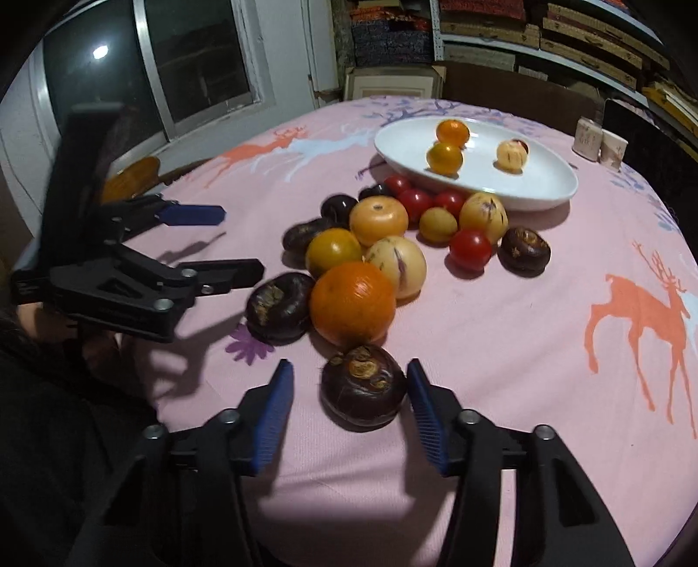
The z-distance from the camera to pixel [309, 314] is 5.9 inches.
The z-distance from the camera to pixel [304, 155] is 13.6 inches.
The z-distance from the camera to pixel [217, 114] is 41.1 inches.
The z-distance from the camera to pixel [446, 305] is 6.4 inches.
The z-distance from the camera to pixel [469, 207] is 7.0 inches.
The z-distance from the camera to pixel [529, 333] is 5.5 inches.
